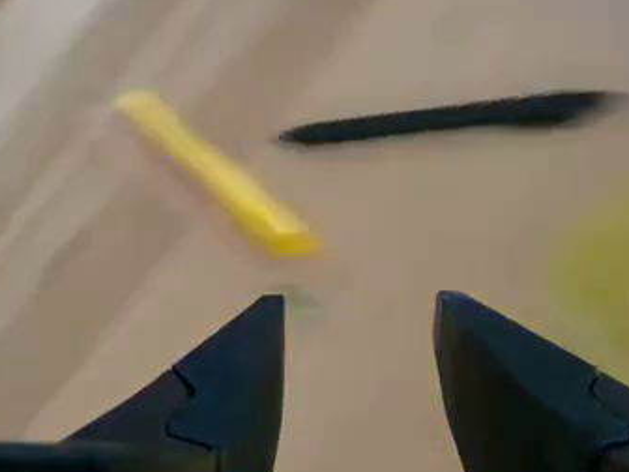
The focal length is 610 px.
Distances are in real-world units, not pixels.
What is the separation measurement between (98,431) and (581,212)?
23.2cm

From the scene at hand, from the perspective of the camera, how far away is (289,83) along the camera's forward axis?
299mm

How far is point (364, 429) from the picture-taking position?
25.5cm

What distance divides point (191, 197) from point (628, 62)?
205mm

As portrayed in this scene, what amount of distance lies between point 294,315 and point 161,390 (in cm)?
20.5

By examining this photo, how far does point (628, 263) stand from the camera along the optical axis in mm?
241

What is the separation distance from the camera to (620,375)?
0.768 ft

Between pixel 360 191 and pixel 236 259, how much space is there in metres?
0.07

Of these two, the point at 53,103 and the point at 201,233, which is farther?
the point at 53,103

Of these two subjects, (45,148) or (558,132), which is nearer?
(558,132)

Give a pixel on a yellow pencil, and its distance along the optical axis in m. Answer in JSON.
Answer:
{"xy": [214, 177], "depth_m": 0.298}

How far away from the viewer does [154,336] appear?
0.946ft

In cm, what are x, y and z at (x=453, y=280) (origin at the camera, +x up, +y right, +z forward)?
(-1.8, 5.8, 25.8)

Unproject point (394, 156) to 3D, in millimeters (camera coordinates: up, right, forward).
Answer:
(36, 35, 276)

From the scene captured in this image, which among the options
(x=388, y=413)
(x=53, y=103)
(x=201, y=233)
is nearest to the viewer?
(x=388, y=413)

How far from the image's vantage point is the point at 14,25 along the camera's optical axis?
1.175ft

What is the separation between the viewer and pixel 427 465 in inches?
9.67

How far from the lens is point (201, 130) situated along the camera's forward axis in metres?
0.31

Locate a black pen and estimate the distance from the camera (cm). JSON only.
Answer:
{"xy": [448, 115], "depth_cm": 27.1}
